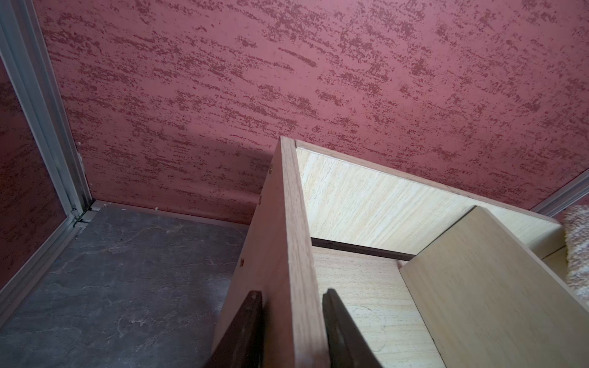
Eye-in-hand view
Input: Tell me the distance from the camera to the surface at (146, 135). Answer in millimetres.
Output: The camera is 386 millimeters from the surface at (146, 135).
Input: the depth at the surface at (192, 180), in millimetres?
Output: Roughly 459 millimeters from the viewpoint.
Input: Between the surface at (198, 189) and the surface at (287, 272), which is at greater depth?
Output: That would be the surface at (198, 189).
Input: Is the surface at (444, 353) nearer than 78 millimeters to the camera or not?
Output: no
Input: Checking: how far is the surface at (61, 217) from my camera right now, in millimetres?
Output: Maybe 423 millimeters.
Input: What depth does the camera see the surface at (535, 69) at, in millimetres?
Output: It's roughly 369 millimeters from the lens.
